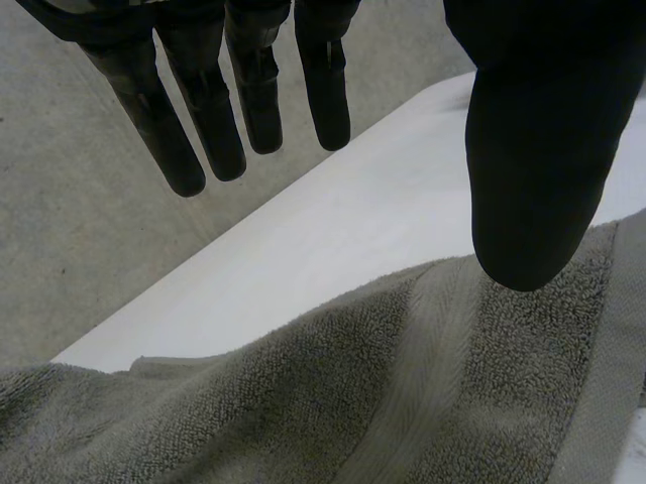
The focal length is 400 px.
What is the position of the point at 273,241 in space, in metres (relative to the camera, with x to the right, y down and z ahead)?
(-0.070, -0.005, 0.547)

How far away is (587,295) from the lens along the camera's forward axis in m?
0.19

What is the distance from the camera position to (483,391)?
18.8cm

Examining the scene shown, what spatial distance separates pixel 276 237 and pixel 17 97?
0.42m

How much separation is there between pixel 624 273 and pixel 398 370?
117 mm

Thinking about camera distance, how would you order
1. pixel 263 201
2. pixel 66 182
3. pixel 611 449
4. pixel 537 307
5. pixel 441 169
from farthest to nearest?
pixel 263 201, pixel 66 182, pixel 441 169, pixel 537 307, pixel 611 449

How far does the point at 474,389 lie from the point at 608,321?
6.8cm

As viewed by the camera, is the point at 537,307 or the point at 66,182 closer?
the point at 537,307

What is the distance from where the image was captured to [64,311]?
0.61 metres

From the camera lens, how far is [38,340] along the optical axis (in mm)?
600

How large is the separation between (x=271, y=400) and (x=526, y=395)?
126mm

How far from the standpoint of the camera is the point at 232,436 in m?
0.21

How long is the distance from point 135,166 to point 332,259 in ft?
1.38

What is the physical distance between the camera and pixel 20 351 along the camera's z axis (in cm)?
58.9

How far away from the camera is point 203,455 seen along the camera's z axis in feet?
0.67

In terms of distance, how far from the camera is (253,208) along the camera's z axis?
2.496ft

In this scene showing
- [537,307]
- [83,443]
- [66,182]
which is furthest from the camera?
[66,182]

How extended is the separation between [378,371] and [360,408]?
21 millimetres

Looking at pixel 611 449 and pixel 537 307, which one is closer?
pixel 611 449

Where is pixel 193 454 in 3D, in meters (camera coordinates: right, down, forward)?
(-0.068, 0.108, 0.204)

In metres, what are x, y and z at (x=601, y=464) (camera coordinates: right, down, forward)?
(0.107, 0.085, 0.152)

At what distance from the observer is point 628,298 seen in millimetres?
180

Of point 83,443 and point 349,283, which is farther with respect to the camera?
point 349,283
